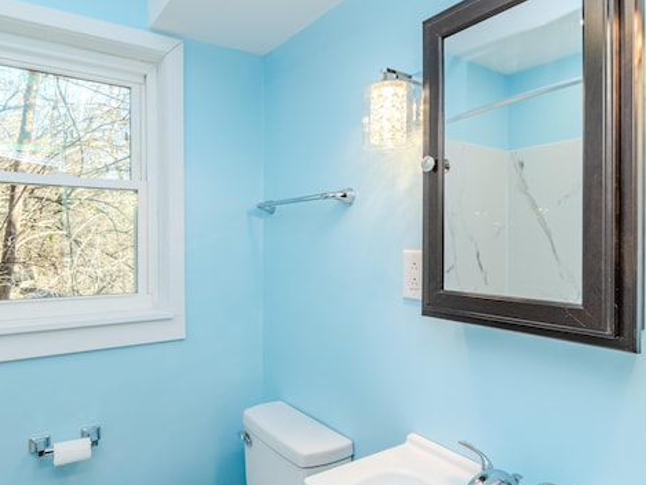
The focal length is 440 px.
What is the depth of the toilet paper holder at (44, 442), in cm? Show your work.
Opposite edges: (27, 448), (100, 434)
Actual size ≈ 23.9 cm
Size in pixels = √((100 - 27)² + (448 - 434)²) = 74 px
Distance = focal length × actual size / size in pixels = 440 × 23.9 / 74 = 142.1 cm
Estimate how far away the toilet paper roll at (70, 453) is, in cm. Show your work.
Opposite edges: (52, 455), (92, 447)
Actual size ≈ 12.8 cm
Size in pixels = √((92 - 52)² + (455 - 447)²) = 41 px
Distance = focal length × actual size / size in pixels = 440 × 12.8 / 41 = 137.4 cm
